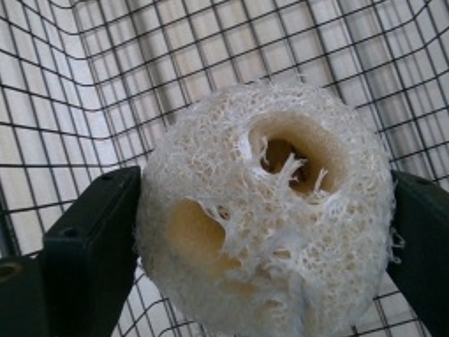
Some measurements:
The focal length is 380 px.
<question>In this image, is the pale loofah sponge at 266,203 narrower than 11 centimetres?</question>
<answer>Yes</answer>
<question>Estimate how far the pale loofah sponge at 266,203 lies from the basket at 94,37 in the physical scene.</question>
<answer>Estimated: 14.4 centimetres.</answer>
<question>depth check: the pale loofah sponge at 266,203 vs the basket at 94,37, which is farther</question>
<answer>The basket is the more distant one.</answer>
